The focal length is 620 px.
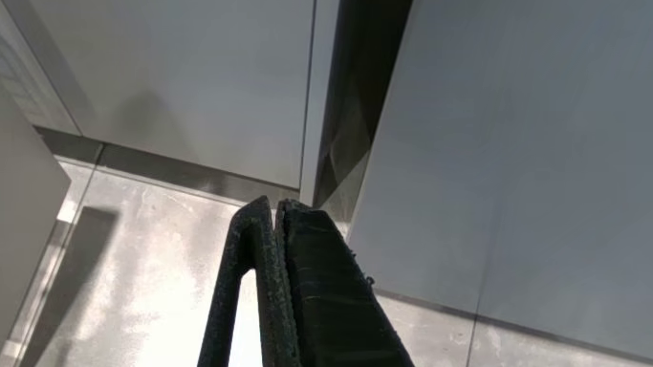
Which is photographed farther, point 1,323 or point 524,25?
point 1,323

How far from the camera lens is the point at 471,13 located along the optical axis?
35.3 cm

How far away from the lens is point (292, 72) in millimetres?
579

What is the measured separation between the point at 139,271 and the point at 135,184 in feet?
0.436

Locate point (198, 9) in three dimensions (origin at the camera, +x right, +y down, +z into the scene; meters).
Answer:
(-0.110, -0.147, 0.527)

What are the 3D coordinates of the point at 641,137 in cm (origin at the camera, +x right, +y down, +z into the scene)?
(18.9, -2.7, 41.2)

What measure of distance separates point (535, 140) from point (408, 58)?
11.1 cm

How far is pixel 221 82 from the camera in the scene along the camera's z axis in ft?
2.034

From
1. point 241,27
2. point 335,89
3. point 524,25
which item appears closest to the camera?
point 524,25

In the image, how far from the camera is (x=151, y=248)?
852 millimetres

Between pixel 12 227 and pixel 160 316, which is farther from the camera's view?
pixel 160 316

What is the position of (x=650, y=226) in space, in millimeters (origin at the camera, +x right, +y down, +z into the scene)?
(242, 34, 507)

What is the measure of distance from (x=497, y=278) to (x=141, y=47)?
0.445 meters

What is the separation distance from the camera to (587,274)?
24.53 inches

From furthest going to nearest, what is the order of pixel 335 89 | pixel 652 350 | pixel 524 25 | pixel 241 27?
pixel 652 350, pixel 335 89, pixel 241 27, pixel 524 25

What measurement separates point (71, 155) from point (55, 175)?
16.8 cm

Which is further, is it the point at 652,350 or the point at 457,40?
the point at 652,350

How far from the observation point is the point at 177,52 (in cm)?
58.9

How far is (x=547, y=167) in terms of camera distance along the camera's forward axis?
18.44 inches

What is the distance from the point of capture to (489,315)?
825 millimetres

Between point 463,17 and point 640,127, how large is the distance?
0.445ft

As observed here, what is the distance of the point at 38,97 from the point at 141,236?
23.9 centimetres

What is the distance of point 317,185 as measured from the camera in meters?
0.797
